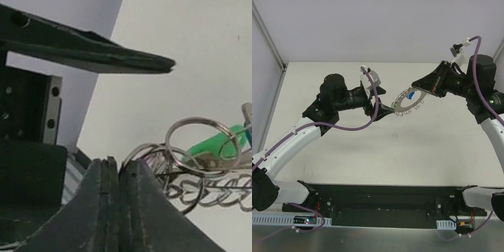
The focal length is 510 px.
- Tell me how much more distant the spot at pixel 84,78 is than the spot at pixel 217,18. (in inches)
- 10in
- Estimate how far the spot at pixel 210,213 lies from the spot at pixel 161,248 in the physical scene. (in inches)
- 22in
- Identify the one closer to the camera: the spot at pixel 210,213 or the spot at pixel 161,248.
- The spot at pixel 161,248
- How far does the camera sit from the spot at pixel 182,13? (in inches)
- 28in
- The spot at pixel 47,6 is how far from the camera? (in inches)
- 34in
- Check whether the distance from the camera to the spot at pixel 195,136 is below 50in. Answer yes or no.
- Yes
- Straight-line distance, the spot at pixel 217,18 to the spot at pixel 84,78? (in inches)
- 13in
